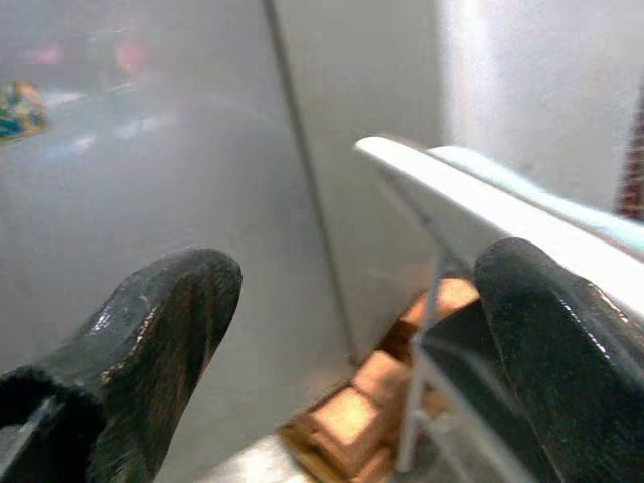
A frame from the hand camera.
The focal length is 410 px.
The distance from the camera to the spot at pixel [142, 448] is 62 millimetres.
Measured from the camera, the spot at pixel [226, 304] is 96 millimetres away.
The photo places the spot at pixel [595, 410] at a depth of 62 millimetres.
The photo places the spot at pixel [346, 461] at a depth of 757 millimetres.
